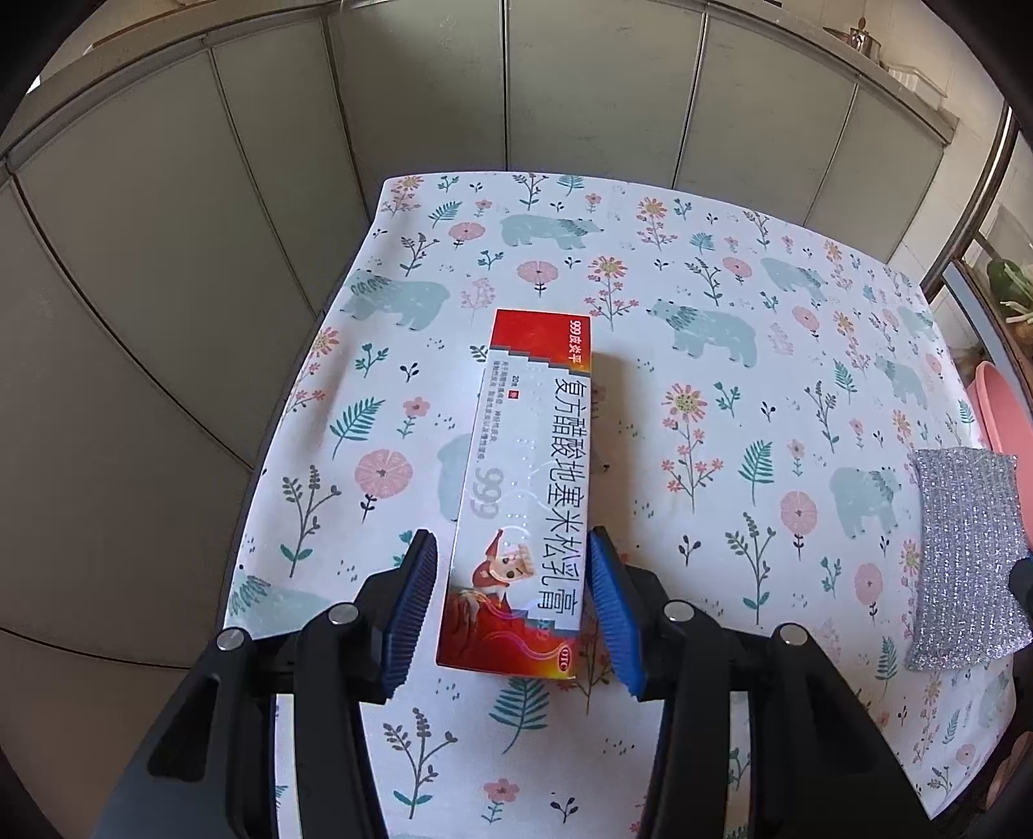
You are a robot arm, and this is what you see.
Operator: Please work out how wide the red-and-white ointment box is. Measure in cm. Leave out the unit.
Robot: 3.9
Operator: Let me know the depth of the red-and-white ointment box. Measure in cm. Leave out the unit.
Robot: 12.2
